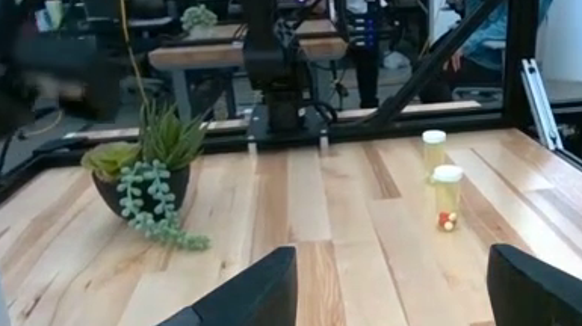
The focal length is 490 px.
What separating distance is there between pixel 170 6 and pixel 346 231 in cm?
321.8

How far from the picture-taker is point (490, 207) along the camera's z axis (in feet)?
1.673

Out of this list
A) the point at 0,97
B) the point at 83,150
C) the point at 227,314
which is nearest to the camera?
the point at 227,314

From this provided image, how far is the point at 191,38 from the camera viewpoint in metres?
2.230

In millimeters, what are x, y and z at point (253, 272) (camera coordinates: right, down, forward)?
(-7, 20, 92)

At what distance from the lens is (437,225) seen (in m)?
0.488

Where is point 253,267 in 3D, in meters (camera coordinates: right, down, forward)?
(-0.007, 0.020, 0.094)

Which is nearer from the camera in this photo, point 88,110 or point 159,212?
point 88,110

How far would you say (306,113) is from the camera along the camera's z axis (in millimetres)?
795

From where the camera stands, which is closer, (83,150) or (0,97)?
(0,97)

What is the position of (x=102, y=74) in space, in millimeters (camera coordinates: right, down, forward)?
(-105, -49, 293)

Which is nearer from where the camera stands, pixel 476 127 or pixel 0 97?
pixel 0 97

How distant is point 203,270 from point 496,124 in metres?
0.534

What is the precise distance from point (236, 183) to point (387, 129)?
0.871ft

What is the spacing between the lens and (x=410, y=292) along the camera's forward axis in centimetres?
39.0

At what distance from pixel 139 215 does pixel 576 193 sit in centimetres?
47.7

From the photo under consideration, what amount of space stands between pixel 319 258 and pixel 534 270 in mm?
379

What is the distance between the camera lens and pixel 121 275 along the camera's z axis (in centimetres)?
46.5

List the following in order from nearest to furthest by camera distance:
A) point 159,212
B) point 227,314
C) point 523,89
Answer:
point 227,314
point 159,212
point 523,89

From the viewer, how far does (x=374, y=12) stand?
244.8 centimetres

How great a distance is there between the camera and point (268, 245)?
1.596ft

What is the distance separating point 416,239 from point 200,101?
1.754 meters

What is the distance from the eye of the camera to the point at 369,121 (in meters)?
0.772
